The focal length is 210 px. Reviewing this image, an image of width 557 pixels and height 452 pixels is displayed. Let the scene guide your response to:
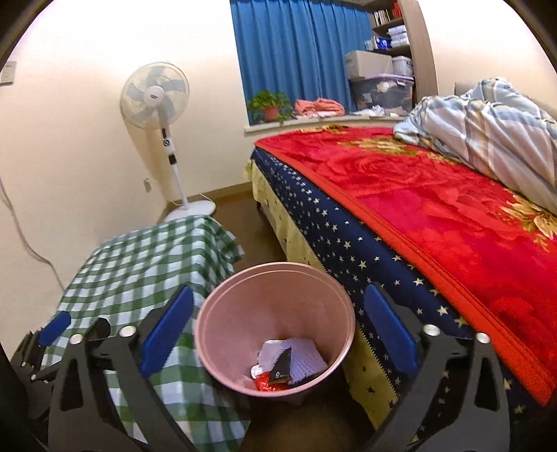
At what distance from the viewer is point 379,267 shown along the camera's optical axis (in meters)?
0.21

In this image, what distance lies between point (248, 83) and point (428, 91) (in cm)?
196.7

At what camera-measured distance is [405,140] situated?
66.0cm

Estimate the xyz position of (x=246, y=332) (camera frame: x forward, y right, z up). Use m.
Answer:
(0.423, -0.068, -0.225)

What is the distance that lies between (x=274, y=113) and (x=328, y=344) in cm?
177.9

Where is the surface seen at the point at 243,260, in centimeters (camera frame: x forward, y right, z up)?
(100.1, -16.4, -15.4)

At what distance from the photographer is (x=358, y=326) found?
0.874 feet

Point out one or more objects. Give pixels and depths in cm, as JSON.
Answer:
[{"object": "pink bin", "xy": [275, 295], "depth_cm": 42.0}, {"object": "bed", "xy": [435, 215], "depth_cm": 22.2}]

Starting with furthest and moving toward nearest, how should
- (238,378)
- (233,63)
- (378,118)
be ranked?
(378,118)
(233,63)
(238,378)

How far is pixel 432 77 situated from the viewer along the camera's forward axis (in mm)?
1463

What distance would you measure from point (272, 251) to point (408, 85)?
2.18m

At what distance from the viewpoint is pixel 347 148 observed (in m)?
0.58

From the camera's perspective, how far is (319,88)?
75.78 inches

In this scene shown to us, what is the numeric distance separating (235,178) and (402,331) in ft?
5.47

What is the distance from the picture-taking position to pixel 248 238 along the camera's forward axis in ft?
3.74

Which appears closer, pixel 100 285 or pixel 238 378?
pixel 238 378

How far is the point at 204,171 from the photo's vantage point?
60.20 inches

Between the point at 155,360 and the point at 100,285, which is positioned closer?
the point at 155,360
